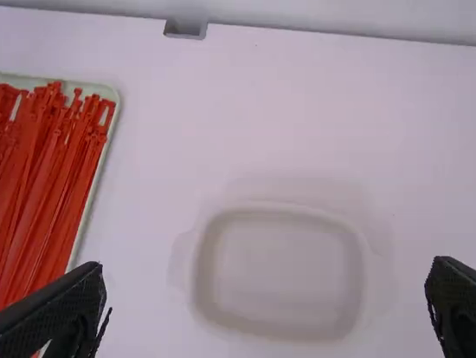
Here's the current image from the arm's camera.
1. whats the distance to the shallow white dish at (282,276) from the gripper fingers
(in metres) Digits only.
0.32
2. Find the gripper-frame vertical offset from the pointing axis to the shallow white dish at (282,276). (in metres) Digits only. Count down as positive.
0.23
